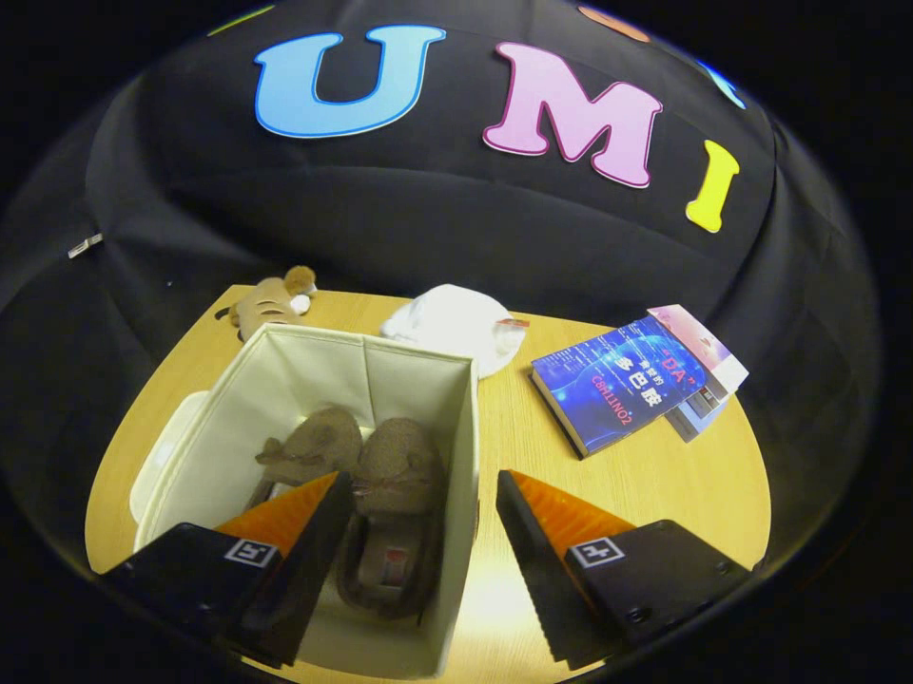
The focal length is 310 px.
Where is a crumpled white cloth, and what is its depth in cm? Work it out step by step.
Location: (457, 323)
Opposite edges: (407, 304), (517, 351)
Size in the image = sqrt((517 - 407)^2 + (351 - 304)^2) = 120 px
Physical size: about 14.7 cm
Depth = focal length * physical size / size in the image = 310 * 14.7 / 120 = 38.0 cm
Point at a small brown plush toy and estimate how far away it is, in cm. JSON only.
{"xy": [274, 302], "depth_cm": 45.0}
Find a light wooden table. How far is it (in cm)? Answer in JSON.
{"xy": [671, 484], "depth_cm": 30.8}
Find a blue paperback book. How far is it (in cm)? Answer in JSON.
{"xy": [624, 380], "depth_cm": 37.5}
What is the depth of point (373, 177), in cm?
44.3
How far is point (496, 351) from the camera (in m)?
0.367
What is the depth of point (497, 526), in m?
0.280
